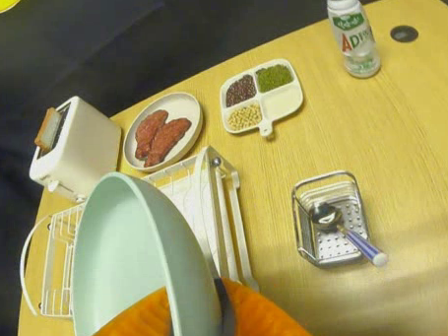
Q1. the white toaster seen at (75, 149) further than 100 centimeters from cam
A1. no

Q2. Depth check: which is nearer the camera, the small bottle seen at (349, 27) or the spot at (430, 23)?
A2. small bottle seen at (349, 27)

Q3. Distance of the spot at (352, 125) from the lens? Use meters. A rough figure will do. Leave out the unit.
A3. 0.49

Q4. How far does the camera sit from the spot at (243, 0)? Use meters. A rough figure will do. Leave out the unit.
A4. 0.68

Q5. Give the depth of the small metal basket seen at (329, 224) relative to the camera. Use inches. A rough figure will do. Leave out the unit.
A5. 15

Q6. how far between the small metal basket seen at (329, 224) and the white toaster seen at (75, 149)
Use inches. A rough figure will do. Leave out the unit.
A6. 19

